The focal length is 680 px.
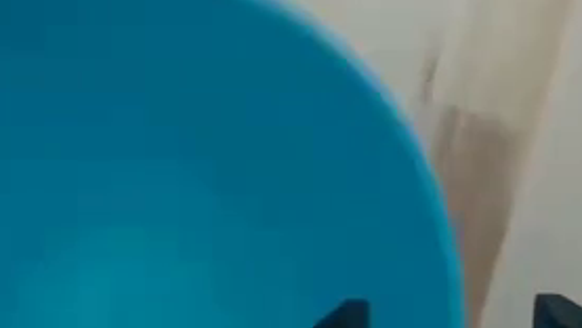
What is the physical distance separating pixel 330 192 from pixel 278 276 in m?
0.031

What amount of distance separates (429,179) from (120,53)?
0.249ft

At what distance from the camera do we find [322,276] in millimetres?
164

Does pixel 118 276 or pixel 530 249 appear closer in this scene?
pixel 118 276

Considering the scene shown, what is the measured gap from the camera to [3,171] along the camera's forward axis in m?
0.170

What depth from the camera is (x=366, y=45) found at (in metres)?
0.228

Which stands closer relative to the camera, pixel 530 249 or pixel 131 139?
pixel 131 139

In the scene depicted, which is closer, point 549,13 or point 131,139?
point 131,139

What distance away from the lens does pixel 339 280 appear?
16.0 centimetres

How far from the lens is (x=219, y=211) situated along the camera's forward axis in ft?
0.580

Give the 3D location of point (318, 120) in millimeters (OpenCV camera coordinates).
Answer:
(6, -9, 152)

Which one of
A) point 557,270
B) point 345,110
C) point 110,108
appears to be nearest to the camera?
point 345,110

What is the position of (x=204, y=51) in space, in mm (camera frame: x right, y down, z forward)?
(-19, -25, 158)

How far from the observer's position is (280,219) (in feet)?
0.555

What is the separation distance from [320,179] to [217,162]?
0.029 metres

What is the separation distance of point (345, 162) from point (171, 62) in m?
0.047

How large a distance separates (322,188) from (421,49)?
0.091 meters

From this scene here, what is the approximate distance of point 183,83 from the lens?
0.538 ft

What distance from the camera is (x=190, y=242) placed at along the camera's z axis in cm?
17.9

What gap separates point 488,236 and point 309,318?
0.069 metres

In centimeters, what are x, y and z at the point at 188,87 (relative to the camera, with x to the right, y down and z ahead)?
(-2.3, -1.8, 16.4)

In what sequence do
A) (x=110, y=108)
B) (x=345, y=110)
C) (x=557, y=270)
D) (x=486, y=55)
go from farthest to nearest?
(x=486, y=55), (x=557, y=270), (x=110, y=108), (x=345, y=110)

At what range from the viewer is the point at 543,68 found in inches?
8.97
